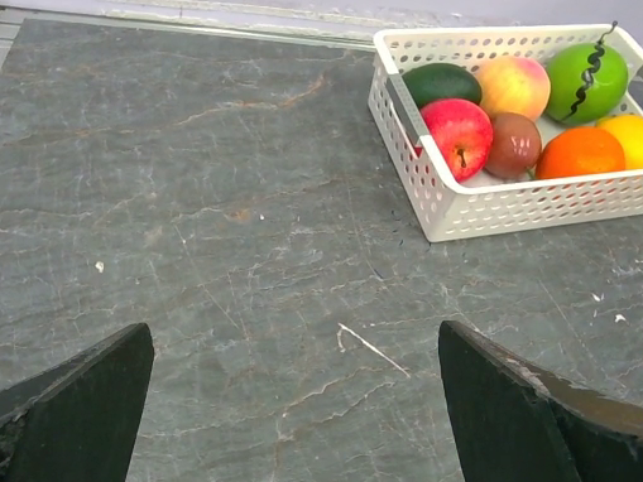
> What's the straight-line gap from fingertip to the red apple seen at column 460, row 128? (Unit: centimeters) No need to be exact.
Approx. 35 centimeters
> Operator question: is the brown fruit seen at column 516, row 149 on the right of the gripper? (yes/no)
Yes
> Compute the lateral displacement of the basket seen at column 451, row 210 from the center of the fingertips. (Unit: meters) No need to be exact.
0.13 meters to the right
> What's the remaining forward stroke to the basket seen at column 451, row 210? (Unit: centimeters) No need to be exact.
Approx. 21 centimeters
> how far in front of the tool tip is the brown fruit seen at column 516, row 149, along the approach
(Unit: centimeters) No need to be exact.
Approx. 30 centimeters
